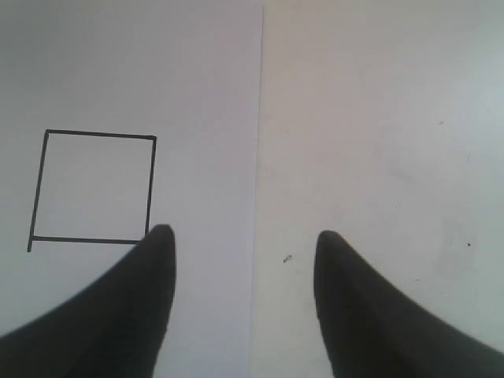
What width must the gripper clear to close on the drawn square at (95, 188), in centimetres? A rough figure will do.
Best guess: 9 centimetres.
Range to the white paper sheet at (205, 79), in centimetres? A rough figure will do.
Roughly 33 centimetres.
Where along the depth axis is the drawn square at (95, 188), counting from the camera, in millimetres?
The drawn square at (95, 188) sits about 301 millimetres away.
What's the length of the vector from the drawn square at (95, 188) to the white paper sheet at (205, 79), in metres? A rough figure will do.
It's about 0.13 metres.
